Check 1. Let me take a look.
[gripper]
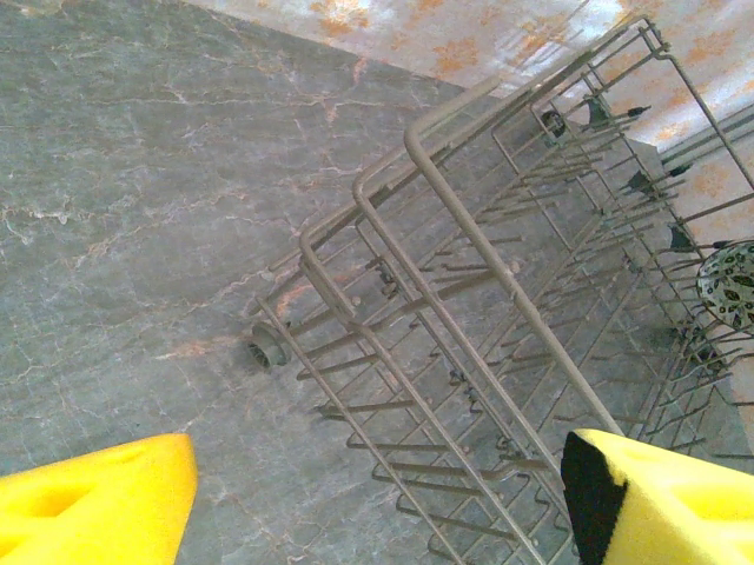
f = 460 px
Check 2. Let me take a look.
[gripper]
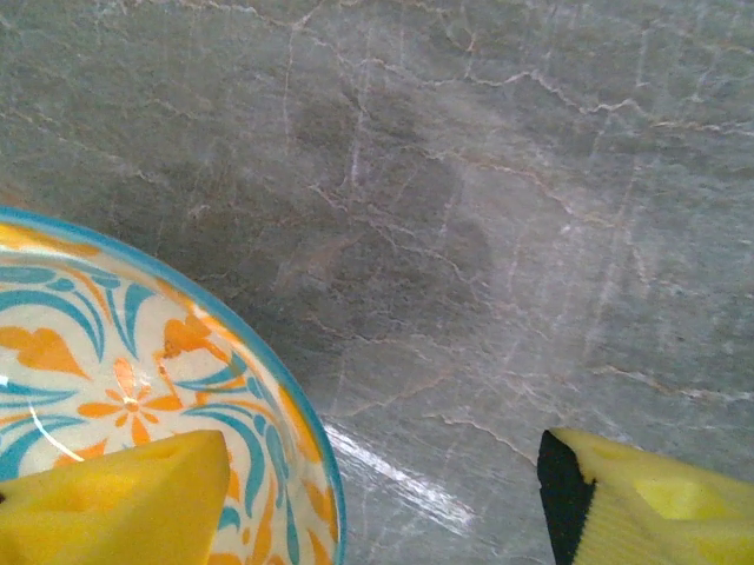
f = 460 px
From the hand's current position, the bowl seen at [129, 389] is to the left.
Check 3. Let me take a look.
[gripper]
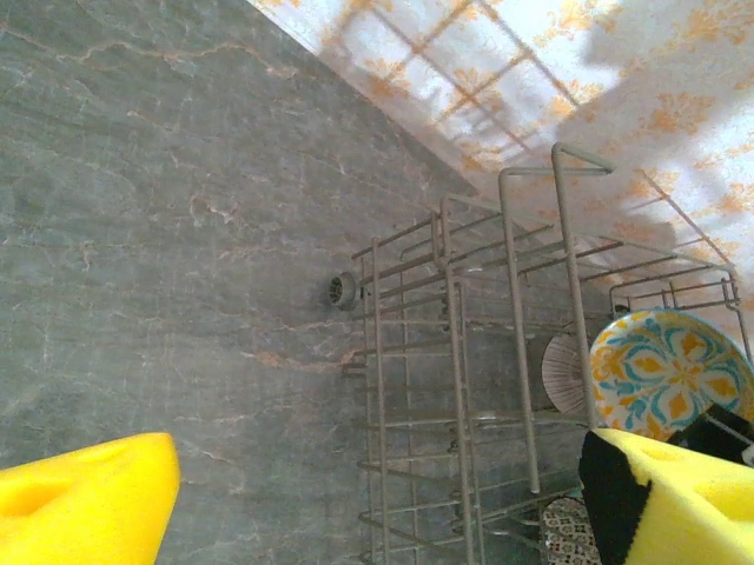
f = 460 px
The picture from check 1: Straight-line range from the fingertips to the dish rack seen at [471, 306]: 0.384 meters.
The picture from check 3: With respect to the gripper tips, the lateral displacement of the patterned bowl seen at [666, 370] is 0.248 meters to the right.
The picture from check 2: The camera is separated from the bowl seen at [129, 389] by 0.120 meters.
